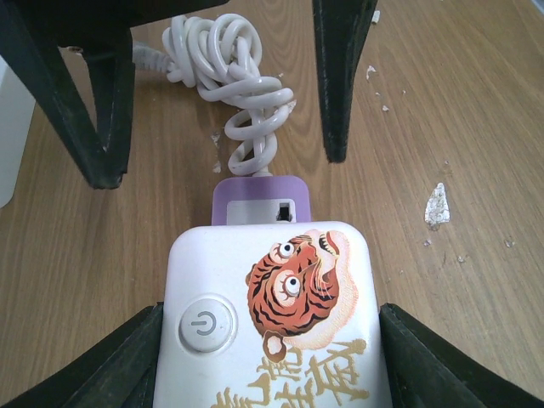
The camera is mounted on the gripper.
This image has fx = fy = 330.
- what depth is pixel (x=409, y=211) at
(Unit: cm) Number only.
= 19.1
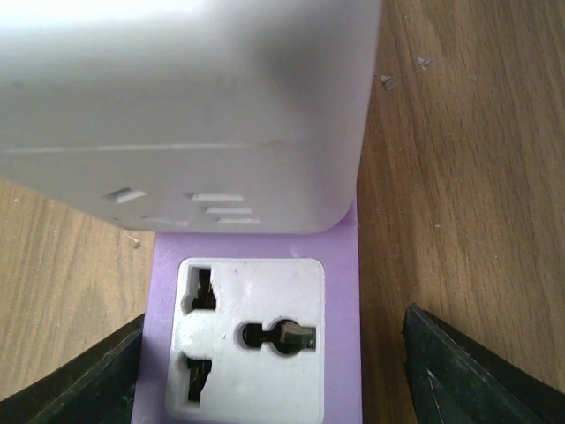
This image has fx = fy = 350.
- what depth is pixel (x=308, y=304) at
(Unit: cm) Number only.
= 7.3
